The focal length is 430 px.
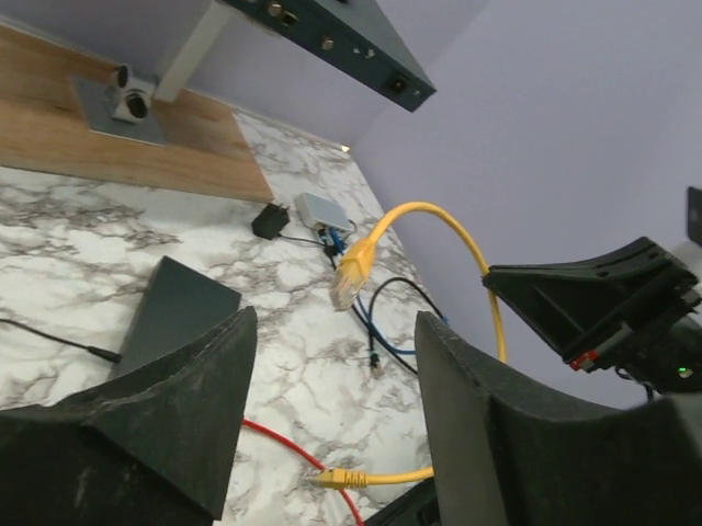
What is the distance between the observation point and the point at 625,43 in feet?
2.447

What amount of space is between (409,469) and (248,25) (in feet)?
2.380

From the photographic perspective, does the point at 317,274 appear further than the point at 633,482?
Yes

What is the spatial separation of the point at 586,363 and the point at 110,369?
392mm

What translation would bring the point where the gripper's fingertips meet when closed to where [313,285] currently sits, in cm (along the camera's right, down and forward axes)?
(-5.7, 0.8, 51.6)

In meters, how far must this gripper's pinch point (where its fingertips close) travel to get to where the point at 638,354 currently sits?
0.261

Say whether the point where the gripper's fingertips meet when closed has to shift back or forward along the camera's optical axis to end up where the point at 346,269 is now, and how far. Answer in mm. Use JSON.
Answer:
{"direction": "forward", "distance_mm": 37}

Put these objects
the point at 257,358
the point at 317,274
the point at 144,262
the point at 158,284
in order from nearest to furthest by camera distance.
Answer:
the point at 158,284 < the point at 144,262 < the point at 257,358 < the point at 317,274

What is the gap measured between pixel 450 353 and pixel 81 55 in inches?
27.31

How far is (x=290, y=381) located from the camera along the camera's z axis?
0.520 m

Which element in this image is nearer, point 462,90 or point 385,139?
point 462,90

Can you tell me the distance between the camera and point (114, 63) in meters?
0.633

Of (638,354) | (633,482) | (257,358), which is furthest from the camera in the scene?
(257,358)

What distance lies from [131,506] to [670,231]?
2.808 feet

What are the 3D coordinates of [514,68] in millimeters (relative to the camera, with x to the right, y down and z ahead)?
(326, -405, 863)

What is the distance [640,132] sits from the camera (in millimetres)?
733

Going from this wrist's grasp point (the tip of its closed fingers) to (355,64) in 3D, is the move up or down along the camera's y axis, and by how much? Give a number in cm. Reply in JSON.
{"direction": "up", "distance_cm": 23.7}

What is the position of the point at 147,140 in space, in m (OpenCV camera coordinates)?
(-0.274, -0.169, 0.567)

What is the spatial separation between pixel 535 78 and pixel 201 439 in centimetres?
93.7

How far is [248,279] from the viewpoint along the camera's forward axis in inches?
22.54

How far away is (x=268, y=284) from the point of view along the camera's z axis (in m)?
0.594

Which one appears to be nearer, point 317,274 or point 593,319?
point 593,319

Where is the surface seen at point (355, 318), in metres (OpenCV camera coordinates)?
(0.003, 0.080, 0.691)

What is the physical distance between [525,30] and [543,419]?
990 mm

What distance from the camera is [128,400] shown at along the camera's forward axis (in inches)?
2.85

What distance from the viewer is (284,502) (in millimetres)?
426

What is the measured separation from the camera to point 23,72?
492mm
